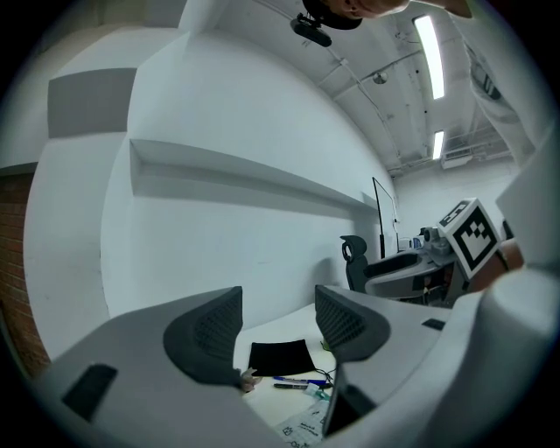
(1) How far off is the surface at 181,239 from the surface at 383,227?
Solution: 60.0 inches
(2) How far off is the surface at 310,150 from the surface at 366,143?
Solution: 82.3 inches
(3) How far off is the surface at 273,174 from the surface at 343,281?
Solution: 42.1 inches
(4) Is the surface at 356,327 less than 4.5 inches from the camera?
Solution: yes
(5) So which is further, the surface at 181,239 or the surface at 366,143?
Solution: the surface at 366,143
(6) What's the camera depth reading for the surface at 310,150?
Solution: 30.4 inches
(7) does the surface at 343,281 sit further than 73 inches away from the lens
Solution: no
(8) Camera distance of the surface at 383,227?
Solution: 42.3 inches
